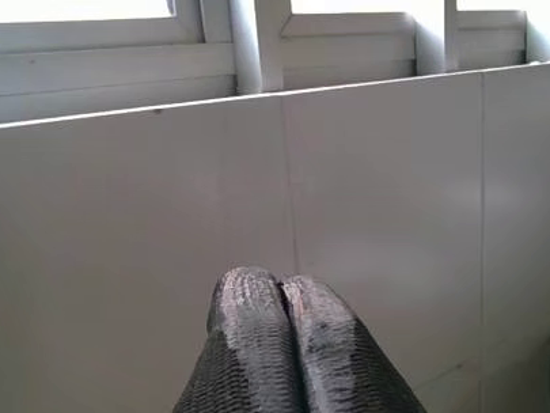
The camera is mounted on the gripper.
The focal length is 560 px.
Comparing point 302,14 with point 113,281, the nearer to the camera is point 113,281.
The vector from point 208,360 to point 113,281 has a length of 215 millimetres.
From the camera's viewpoint, the closer of point 208,360 and point 150,103 is point 208,360.
The range from the camera to point 163,167 is 281 millimetres.
When point 113,156 and point 458,349 are compared by distance to the camera, the closer is point 113,156.
As the crow flies, point 458,349 to point 150,103 is 314 millimetres.
